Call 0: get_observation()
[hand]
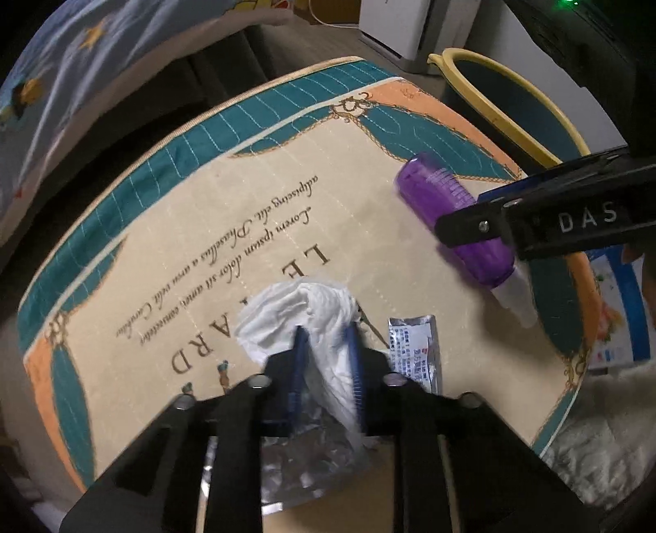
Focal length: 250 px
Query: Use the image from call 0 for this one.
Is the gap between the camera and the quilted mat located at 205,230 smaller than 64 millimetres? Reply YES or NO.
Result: NO.
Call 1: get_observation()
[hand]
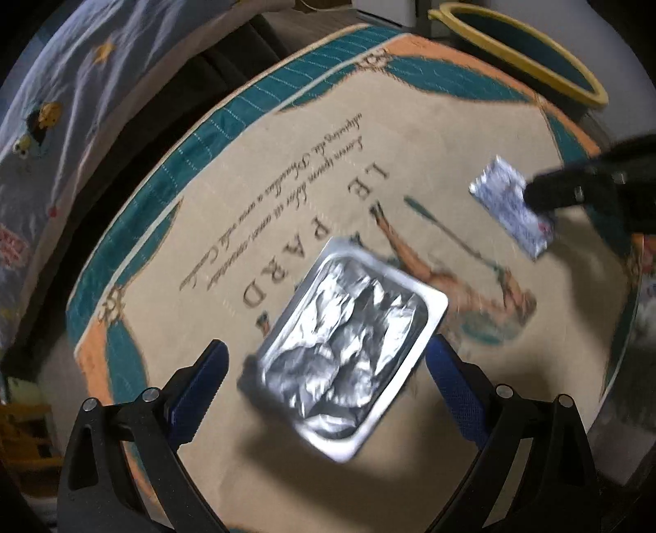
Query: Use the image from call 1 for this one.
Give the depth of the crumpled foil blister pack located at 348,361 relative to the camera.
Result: The crumpled foil blister pack located at 348,361 sits 115 millimetres from the camera.
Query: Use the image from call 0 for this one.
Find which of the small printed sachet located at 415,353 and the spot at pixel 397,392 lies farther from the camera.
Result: Seen from the camera, of the small printed sachet located at 415,353 and the spot at pixel 397,392 the further one is the small printed sachet located at 415,353.
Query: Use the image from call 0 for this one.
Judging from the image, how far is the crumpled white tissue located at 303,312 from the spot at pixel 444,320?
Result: The segment joining the crumpled white tissue located at 303,312 and the spot at pixel 444,320 has a length of 80 millimetres.
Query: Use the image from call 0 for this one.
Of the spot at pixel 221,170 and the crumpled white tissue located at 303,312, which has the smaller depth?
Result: Measured from the camera, the closer of the spot at pixel 221,170 and the crumpled white tissue located at 303,312 is the crumpled white tissue located at 303,312.
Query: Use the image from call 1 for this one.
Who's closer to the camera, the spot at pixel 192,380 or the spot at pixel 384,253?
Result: Between the spot at pixel 192,380 and the spot at pixel 384,253, the one that comes first in depth is the spot at pixel 192,380.
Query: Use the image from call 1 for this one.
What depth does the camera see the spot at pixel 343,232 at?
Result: Measured from the camera, the spot at pixel 343,232 is 136 millimetres away.
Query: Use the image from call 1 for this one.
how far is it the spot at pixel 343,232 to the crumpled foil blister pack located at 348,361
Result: Going straight from the spot at pixel 343,232 to the crumpled foil blister pack located at 348,361 covers 67 millimetres.
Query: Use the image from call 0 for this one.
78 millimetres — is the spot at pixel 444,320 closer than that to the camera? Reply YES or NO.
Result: NO.
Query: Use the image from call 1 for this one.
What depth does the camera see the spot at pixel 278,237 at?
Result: The camera's distance to the spot at pixel 278,237 comes out to 141 millimetres.
